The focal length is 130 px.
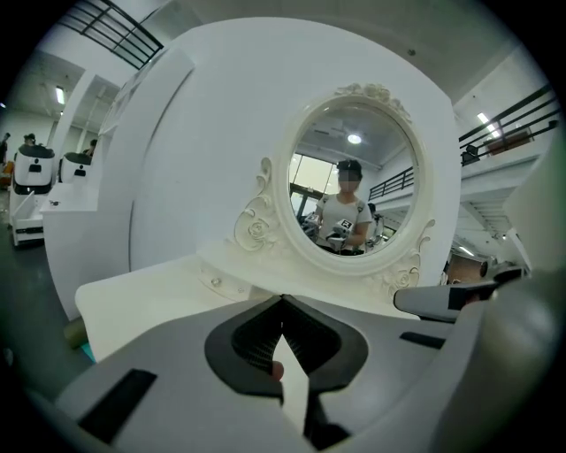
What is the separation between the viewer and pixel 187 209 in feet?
1.672

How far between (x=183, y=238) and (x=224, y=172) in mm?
339

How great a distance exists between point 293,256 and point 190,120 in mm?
843

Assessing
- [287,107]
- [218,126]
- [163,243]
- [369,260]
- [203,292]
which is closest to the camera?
[203,292]

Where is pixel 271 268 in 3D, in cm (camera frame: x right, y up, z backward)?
(-2.8, -12.6, -40.8)

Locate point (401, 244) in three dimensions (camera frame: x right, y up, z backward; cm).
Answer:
(36.7, -5.0, -32.6)

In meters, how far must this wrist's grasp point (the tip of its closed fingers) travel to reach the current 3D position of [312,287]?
0.282

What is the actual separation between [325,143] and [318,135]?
0.119ft

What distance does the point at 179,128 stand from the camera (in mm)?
529

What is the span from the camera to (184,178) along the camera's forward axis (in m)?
0.514

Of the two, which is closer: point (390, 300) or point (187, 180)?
point (390, 300)

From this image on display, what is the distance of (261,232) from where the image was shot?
404mm

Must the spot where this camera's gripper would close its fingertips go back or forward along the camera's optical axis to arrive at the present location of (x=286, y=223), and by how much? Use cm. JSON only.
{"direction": "forward", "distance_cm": 28.3}

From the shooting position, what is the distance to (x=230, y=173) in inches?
18.12

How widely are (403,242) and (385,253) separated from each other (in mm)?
72

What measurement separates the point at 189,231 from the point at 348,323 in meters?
0.620

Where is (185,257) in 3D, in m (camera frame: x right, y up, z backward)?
(-0.352, -0.106, -0.425)

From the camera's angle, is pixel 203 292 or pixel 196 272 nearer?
pixel 203 292

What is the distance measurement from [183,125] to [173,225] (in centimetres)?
55.1

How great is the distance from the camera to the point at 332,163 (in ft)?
1.313

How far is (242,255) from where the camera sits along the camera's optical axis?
422 mm

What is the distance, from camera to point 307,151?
0.406 meters

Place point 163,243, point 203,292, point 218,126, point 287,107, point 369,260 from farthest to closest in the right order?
point 163,243 → point 218,126 → point 287,107 → point 369,260 → point 203,292

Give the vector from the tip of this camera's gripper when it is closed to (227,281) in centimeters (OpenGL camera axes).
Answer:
(-14.4, -8.4, -20.5)

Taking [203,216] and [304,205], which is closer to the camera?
[304,205]

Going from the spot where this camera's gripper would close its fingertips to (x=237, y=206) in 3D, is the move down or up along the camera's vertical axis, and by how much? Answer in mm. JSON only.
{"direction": "up", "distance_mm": 128}

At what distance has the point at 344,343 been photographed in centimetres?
4.2
